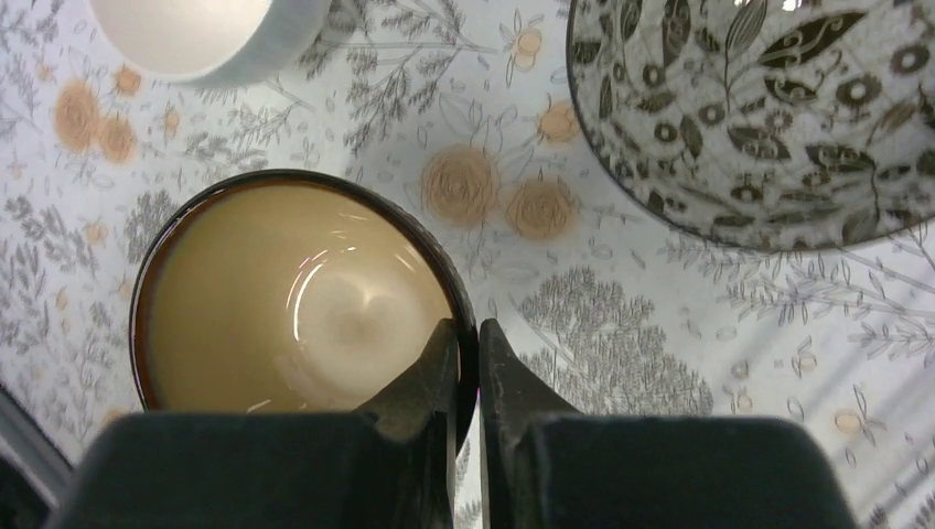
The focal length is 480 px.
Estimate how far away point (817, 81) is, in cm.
15.6
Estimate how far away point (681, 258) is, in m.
0.20
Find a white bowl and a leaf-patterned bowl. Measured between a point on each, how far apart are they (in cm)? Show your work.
White bowl: at (205, 43), depth ≈ 20.4 cm
Leaf-patterned bowl: at (754, 101), depth ≈ 16.3 cm
Gap in the image plane ≈ 21.6 cm
Depth gap = 20.4 − 16.3 = 4.1 cm
Total distance = √(gap in the image plane² + depth gap²) = √(21.6² + 4.1²) = 22.0 cm
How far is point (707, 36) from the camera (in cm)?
16.2
